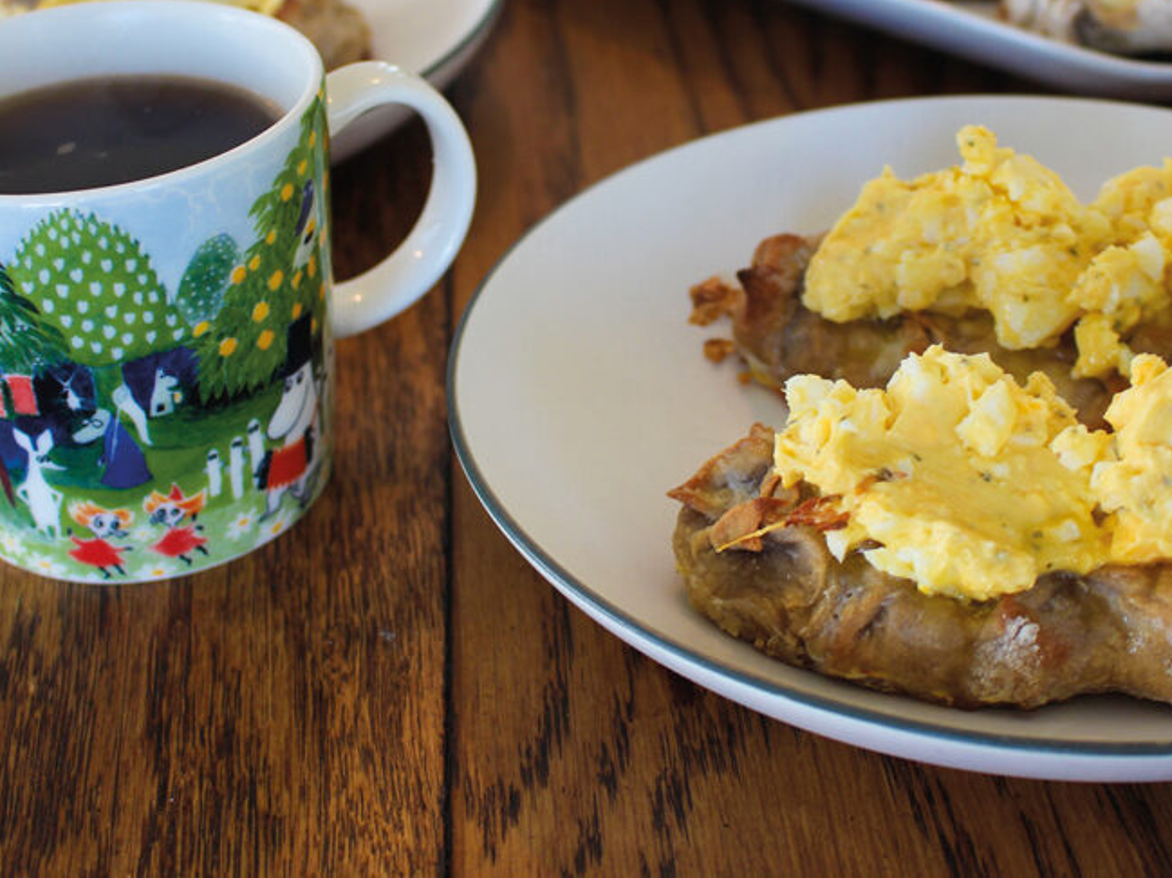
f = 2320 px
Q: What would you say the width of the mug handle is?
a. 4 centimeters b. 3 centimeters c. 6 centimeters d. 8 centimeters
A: b.
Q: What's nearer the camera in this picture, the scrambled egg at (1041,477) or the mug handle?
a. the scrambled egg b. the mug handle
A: a.
